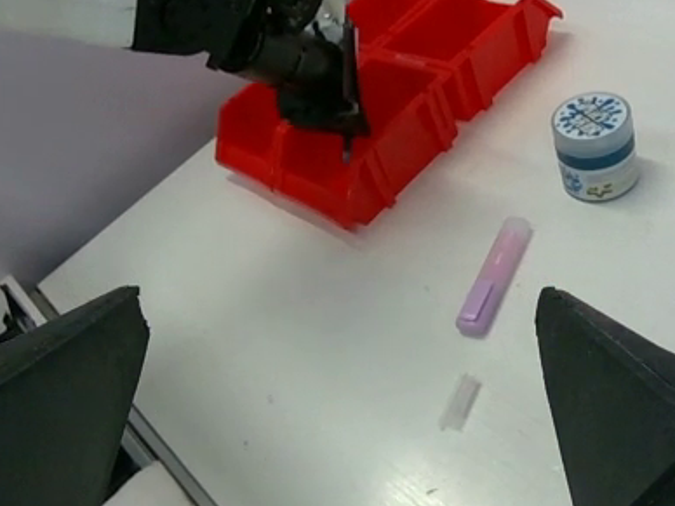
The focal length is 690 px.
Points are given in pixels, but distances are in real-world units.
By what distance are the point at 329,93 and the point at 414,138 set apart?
0.103m

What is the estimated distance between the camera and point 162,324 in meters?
0.686

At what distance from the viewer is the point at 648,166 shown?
0.579 meters

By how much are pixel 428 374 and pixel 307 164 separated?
285 mm

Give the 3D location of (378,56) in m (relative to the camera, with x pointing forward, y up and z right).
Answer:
(0.714, 0.209, 0.044)

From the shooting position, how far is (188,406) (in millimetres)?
600

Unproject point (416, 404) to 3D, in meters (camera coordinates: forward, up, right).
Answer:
(0.513, -0.112, 0.059)

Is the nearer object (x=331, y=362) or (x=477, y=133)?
(x=331, y=362)

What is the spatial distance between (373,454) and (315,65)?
0.314m

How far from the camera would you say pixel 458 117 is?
0.704 m

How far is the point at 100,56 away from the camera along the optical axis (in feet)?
2.655

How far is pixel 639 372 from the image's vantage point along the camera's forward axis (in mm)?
94

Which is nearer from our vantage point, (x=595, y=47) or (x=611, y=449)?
(x=611, y=449)

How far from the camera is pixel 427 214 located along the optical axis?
2.112 ft

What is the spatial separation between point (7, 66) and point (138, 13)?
0.373 metres

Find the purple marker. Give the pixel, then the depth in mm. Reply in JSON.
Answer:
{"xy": [493, 275], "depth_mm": 549}

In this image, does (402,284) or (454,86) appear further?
(454,86)

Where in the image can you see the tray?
[463,32]

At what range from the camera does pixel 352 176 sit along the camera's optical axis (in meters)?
0.612
